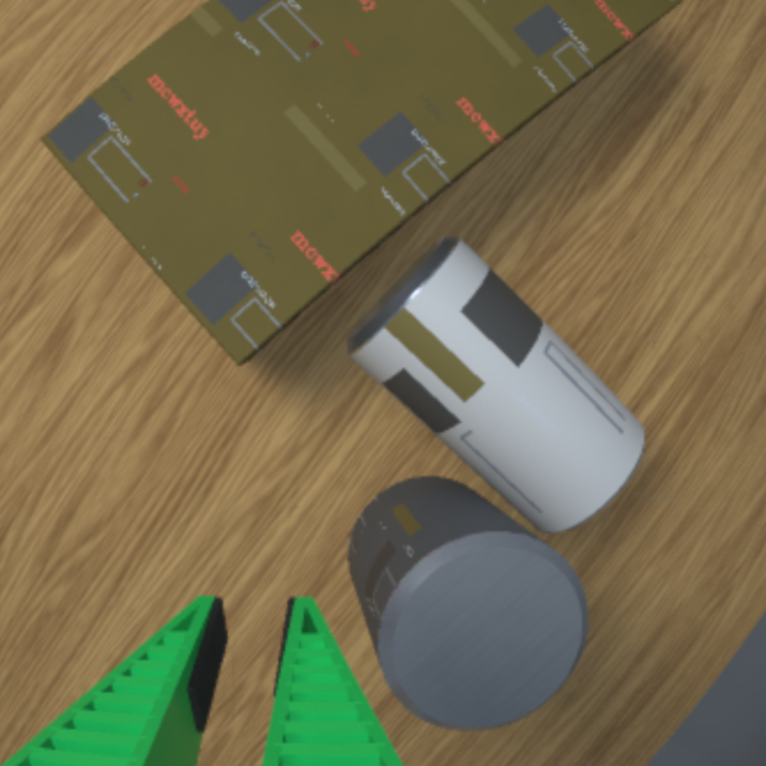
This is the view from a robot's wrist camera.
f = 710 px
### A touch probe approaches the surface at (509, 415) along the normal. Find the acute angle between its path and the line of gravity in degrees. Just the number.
18

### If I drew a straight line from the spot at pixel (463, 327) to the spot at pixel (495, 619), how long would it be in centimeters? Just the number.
10.5

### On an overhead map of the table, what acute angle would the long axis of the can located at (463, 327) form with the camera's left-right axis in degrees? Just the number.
42

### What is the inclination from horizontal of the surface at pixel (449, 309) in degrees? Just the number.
5

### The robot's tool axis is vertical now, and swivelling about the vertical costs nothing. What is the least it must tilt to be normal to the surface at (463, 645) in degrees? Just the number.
0

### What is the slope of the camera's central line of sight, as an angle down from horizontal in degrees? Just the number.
81

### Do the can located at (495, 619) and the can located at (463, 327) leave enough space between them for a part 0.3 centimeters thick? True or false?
True.

